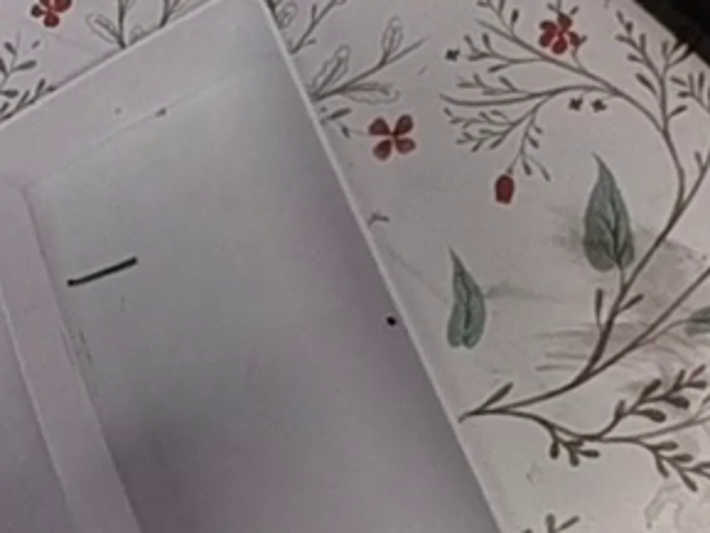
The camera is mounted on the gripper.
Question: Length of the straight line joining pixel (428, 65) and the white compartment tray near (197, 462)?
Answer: 0.133 m.

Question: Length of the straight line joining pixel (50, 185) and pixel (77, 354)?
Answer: 0.057 m.

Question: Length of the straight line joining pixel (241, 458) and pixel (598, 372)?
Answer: 0.101 m.

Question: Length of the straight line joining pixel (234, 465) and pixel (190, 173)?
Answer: 0.088 m.

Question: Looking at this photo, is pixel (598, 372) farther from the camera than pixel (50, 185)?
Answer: No.

